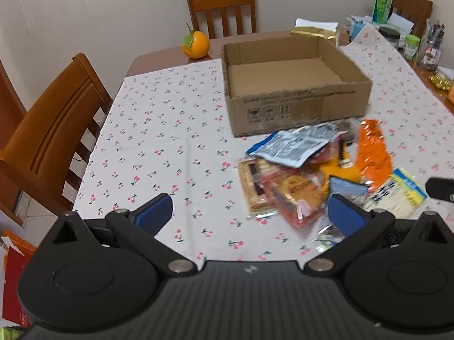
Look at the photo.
> What is the depth value of the yellow-blue noodle-strip bag at pixel <394, 193>? Measure in m. Reply in plain English.
The camera is 0.278 metres from the yellow-blue noodle-strip bag at pixel <394, 193>.
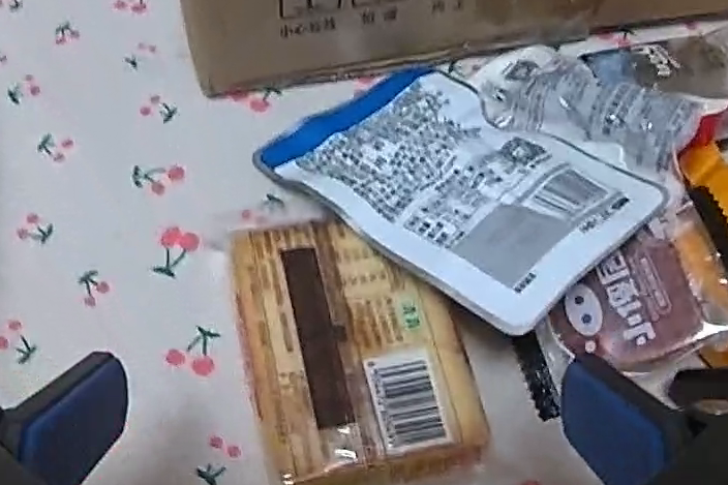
> What is the depth value of the brown packet at pixel <633, 314>? Measure in m. Reply in plain English.
The camera is 0.203 metres from the brown packet at pixel <633, 314>.
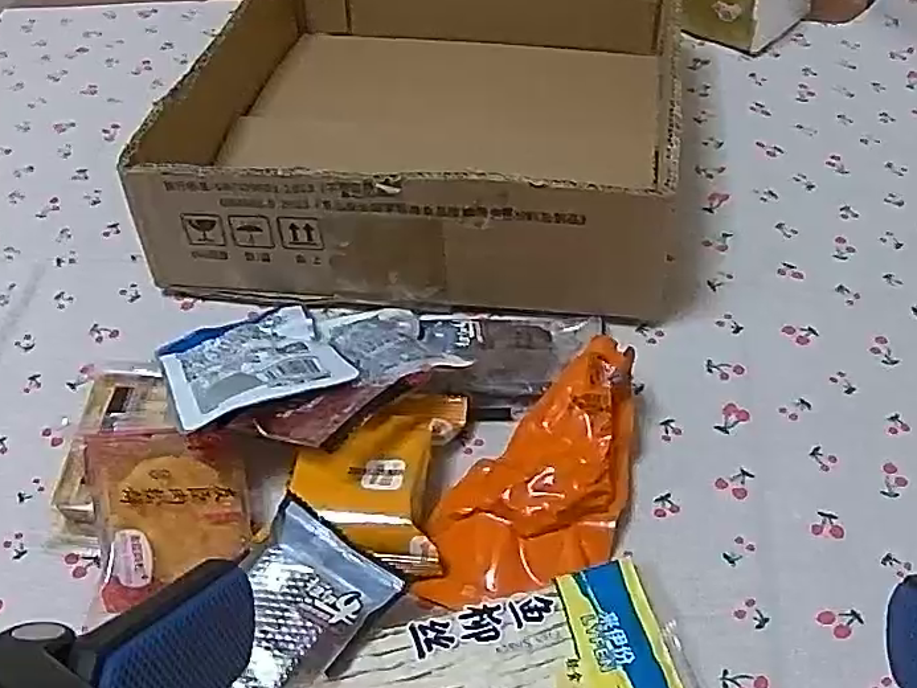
> What is the depth value of the silver sachet at pixel <307, 606>? Measure in m. Reply in plain English.
The camera is 0.326 metres from the silver sachet at pixel <307, 606>.
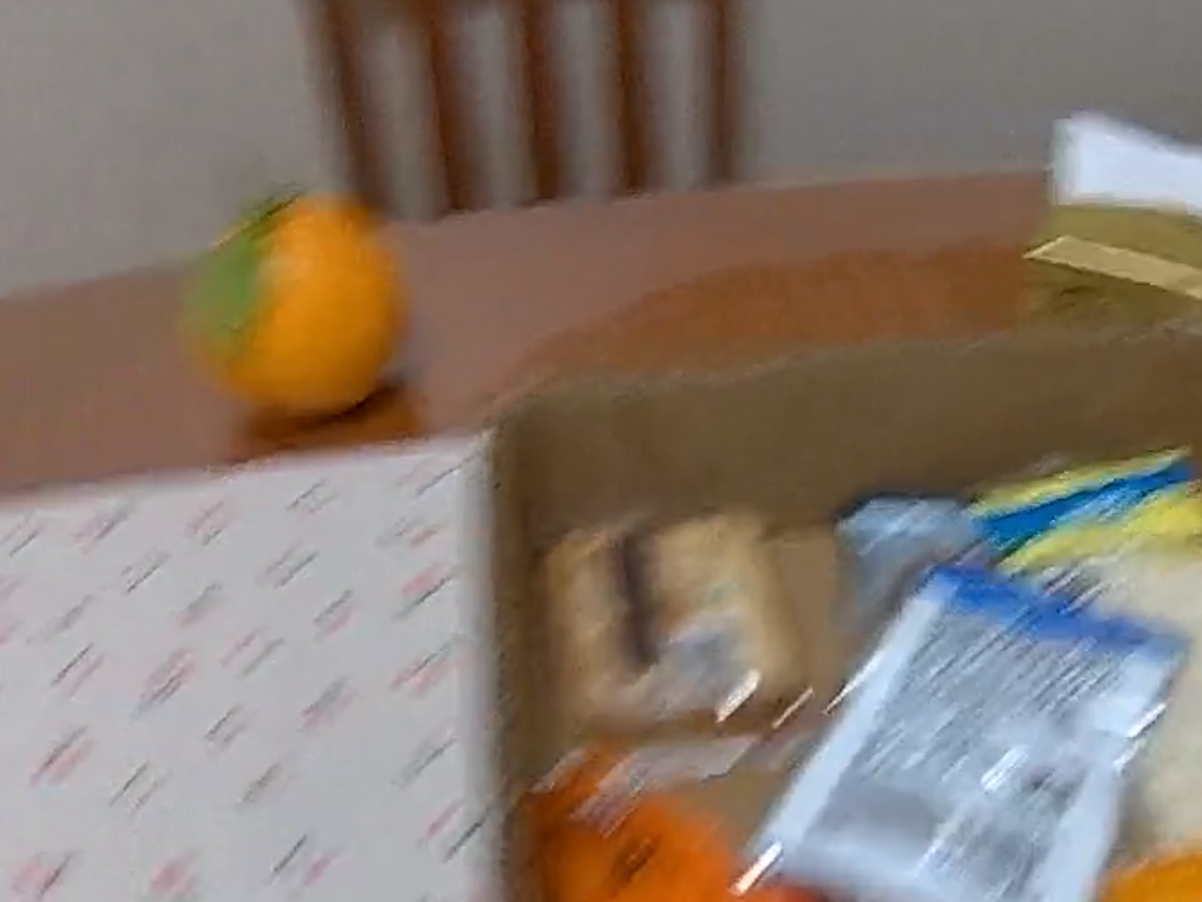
> What is the depth value of the orange-shaped toy at pixel <300, 307>? Measure in m. Reply in plain English.
The camera is 0.445 metres from the orange-shaped toy at pixel <300, 307>.
